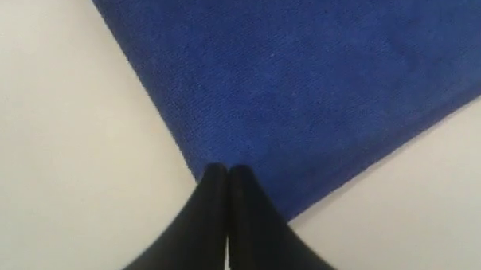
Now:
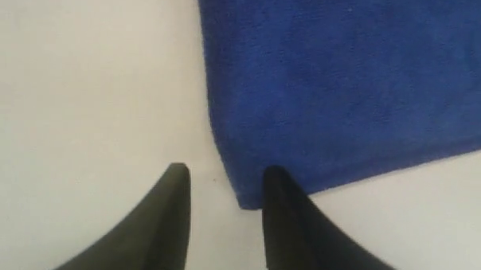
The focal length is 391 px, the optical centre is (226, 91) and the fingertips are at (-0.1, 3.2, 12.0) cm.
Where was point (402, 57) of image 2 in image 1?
[335, 71]
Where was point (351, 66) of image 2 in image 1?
[295, 96]
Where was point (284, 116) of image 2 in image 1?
[258, 156]
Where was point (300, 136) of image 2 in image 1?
[277, 167]
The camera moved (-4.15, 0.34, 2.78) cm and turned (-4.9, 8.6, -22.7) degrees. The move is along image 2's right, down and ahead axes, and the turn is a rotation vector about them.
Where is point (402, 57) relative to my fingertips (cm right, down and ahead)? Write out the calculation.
Same point in image 1: (335, 71)
Lens distortion: small
Corrected for the turn = (335, 71) rotated by (4.9, -8.6, 22.7) degrees = (281, 70)
Shift in x = 281 - 402 = -121 px
Pixels from centre = 281 - 226 = 55 px
Depth = (focal length × move right - pixels from centre × move ahead) / shift = (391 × (-4.15) - 55 × 2.78) / (-121) = (-1622.65 - 152.9) / (-121) = -1775.55 / (-121) = 14.7 cm
Right of the camera = (x - centre x) × depth / focal length = (402 - 226) × 14.7 / 391 = 6.6 cm
Down from the camera = (y - centre y) × depth / focal length = (57 - 91) × 14.7 / 391 = -1.3 cm
From the fingertips = (right, down, depth) - fingertips = (6.6, -1.3, 14.7) - (-0.1, 3.2, 12.0) = (6.7, -4.5, 2.7) cm
Between the fingers? no
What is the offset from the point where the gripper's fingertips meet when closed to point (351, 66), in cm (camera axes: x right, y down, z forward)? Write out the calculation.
Same point in image 1: (295, 96)
Lens distortion: small
Corrected for the turn = (295, 96) rotated by (4.9, -8.6, 22.7) degrees = (236, 78)
Shift in x = 236 - 351 = -115 px
Pixels from centre = 236 - 226 = 10 px
Depth = (focal length × move right - pixels from centre × move ahead) / shift = (391 × (-4.15) - 10 × 2.78) / (-115) = (-1622.65 - 27.8) / (-115) = -1650.45 / (-115) = 14.4 cm
Right of the camera = (x - centre x) × depth / focal length = (351 - 226) × 14.4 / 391 = 4.6 cm
Down from the camera = (y - centre y) × depth / focal length = (66 - 91) × 14.4 / 391 = -0.9 cm
From the fingertips = (right, down, depth) - fingertips = (4.6, -0.9, 14.4) - (-0.1, 3.2, 12.0) = (4.7, -4.1, 2.4) cm
Between the fingers? no
